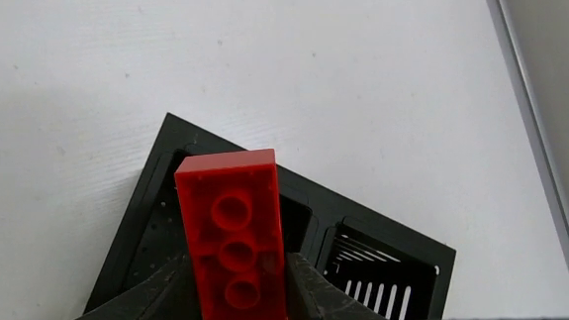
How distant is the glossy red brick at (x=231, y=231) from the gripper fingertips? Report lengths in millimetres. 25 millimetres
